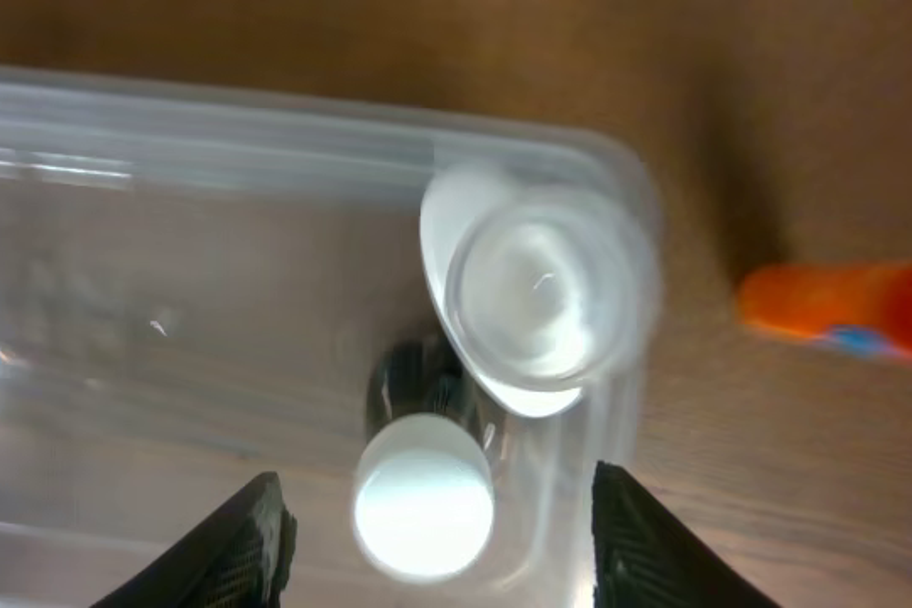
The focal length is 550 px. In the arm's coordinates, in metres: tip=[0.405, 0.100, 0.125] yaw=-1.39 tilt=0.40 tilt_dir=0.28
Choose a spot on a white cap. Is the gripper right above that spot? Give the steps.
White cap: at (423, 490)
Going straight down, the gripper lands at: (419, 461)
Gap right in the image ≈ 0.001 m
Gap up in the image ≈ -0.005 m
Image right, in the arm's axes = (cos(yaw), sin(yaw)) = (cos(-1.39), sin(-1.39)) = (0.180, -0.984)
Image up, in the arm's axes = (-sin(yaw), cos(yaw)) = (0.984, 0.180)
Move = gap right × image right + gap up × image up = 0.001 × (0.180, -0.984) + (-0.005) × (0.984, 0.180) = (-0.005, -0.002) m
Goal = tip + move = (0.405, 0.100) + (-0.005, -0.002) = (0.400, 0.098) m
Length of the move = √((-0.005)² + (-0.002)²) = 0.005 m
Lined up (within 0.02 m)? 0.005 < 0.02, so yes
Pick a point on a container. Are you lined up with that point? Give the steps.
Container: at (152, 276)
Going straight down, the gripper lands at: (419, 461)
Gap right in the image ≈ -0.118 m
Gap up in the image ≈ 0.041 m
Image right, in the arm's axes = (cos(yaw), sin(yaw)) = (cos(-1.39), sin(-1.39)) = (0.180, -0.984)
Image up, in the arm's axes = (-sin(yaw), cos(yaw)) = (0.984, 0.180)
Move = gap right × image right + gap up × image up = -0.118 × (0.180, -0.984) + 0.041 × (0.984, 0.180) = (0.019, 0.123) m
Goal = tip + move = (0.405, 0.100) + (0.019, 0.123) = (0.424, 0.223) m
Length of the move = √(0.019² + 0.123²) = 0.124 m
Lined up (within 0.02 m)? 0.124 ≥ 0.02, so no
